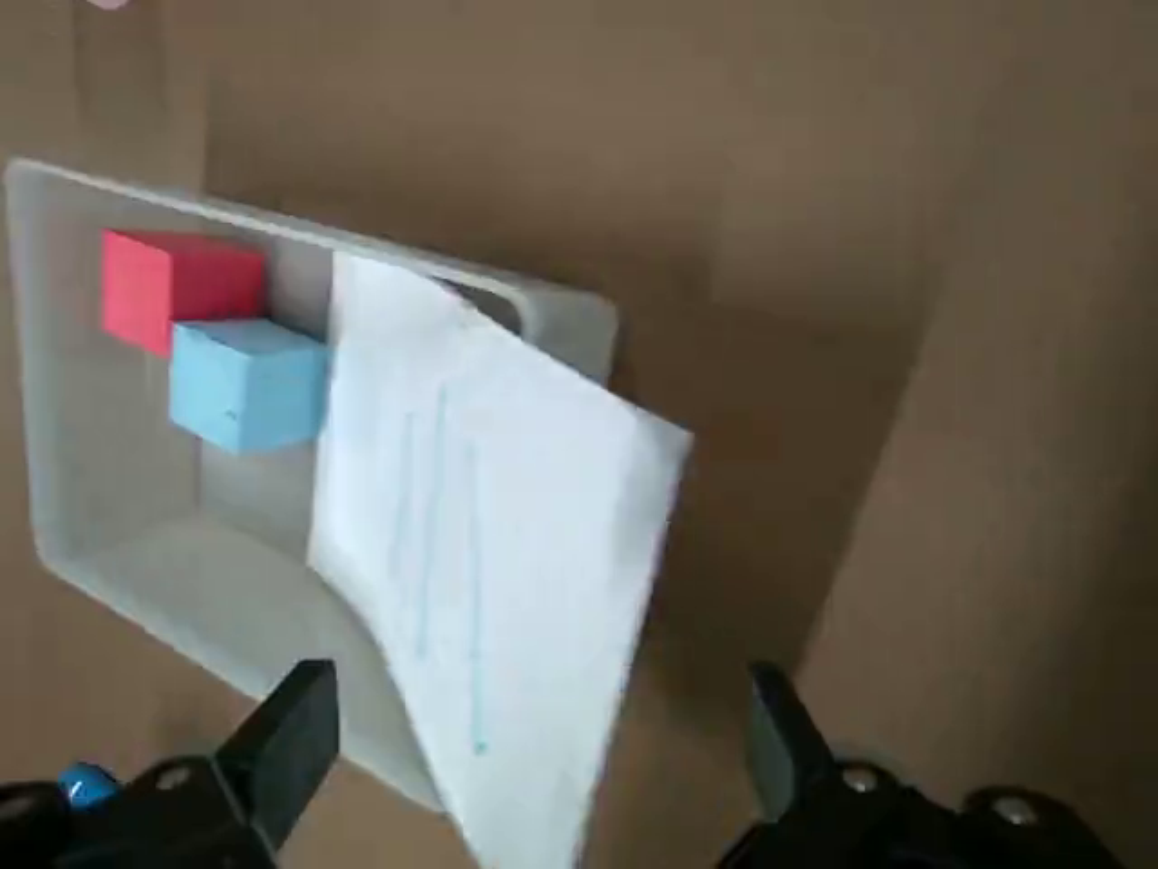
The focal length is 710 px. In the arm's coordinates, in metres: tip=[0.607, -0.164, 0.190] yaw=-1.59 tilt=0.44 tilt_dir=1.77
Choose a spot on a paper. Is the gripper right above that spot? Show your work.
Paper: at (489, 598)
Spot straight below the gripper: (627, 589)
Error right in the image ≈ -0.074 m
Error up in the image ≈ -0.034 m
Image right, in the arm's axes = (cos(yaw), sin(yaw)) = (cos(-1.59), sin(-1.59)) = (-0.019, -1.000)
Image up, in the arm's axes = (-sin(yaw), cos(yaw)) = (1.000, -0.019)
Move = error right × image right + error up × image up = -0.074 × (-0.019, -1.000) + (-0.034) × (1.000, -0.019) = (-0.033, 0.075) m
Target = tip + move = (0.607, -0.164) + (-0.033, 0.075) = (0.574, -0.089) m
Length of the move = √((-0.033)² + 0.075²) = 0.082 m
Lined up (within 0.02 m)? 0.082 ≥ 0.02, so no
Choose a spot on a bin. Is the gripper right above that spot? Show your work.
Bin: at (111, 544)
Spot straight below the gripper: (627, 589)
Error right in the image ≈ -0.400 m
Error up in the image ≈ -0.080 m, ignoring height (the point only appears above the landing spot because of the viewpoint)
Image right, in the arm's axes = (cos(yaw), sin(yaw)) = (cos(-1.59), sin(-1.59)) = (-0.019, -1.000)
Image up, in the arm's axes = (-sin(yaw), cos(yaw)) = (1.000, -0.019)
Move = error right × image right + error up × image up = -0.400 × (-0.019, -1.000) + (-0.080) × (1.000, -0.019) = (-0.072, 0.402) m
Target = tip + move = (0.607, -0.164) + (-0.072, 0.402) = (0.535, 0.238) m
Length of the move = √((-0.072)² + 0.402²) = 0.408 m
Lined up (within 0.02 m)? 0.408 ≥ 0.02, so no
